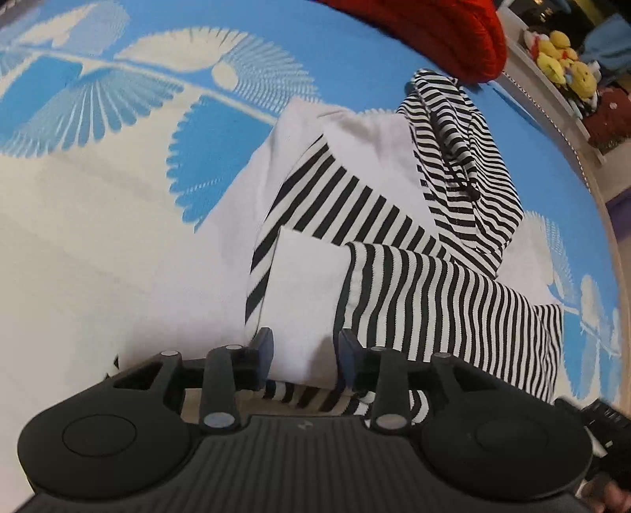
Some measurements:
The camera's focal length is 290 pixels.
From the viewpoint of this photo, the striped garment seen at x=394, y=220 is 26.0 centimetres away.
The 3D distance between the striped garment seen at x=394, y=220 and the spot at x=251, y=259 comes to 14.0 centimetres.
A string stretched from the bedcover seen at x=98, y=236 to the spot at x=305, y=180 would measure 17.1 centimetres.
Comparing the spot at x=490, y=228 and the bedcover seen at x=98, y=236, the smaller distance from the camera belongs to the bedcover seen at x=98, y=236.
